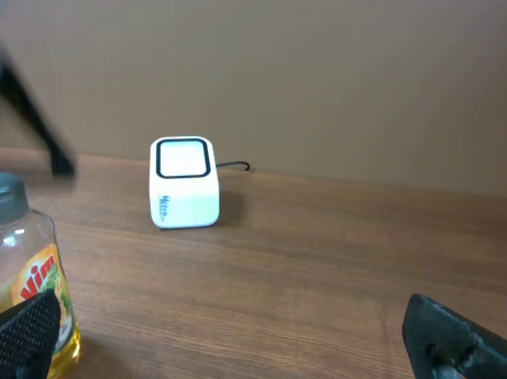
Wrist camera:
the yellow bottle lateral offset from the gripper axis: Left 14.2 cm.
approach-axis distance from the fingertips to the yellow bottle: 11.3 cm.
